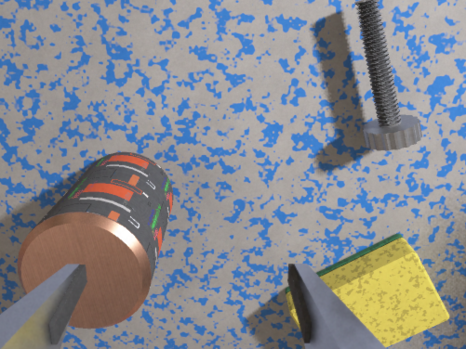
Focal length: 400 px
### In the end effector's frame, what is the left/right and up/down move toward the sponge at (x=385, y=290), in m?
Right: 0.139 meters, down: 0.130 meters.

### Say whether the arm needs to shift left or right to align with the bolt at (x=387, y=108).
Right.

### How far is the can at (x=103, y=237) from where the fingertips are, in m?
0.103 meters.

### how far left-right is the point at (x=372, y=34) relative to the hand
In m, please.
Right: 0.113 meters.

